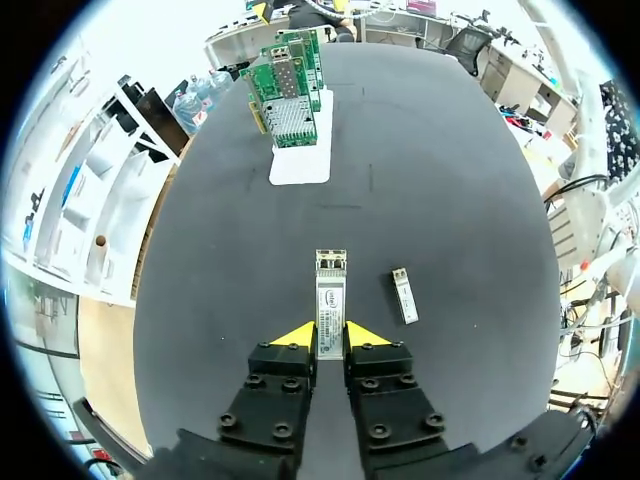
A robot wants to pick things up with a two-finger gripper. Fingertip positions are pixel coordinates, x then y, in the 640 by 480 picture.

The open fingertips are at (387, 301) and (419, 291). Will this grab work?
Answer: Yes

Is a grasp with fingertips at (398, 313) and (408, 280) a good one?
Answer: No

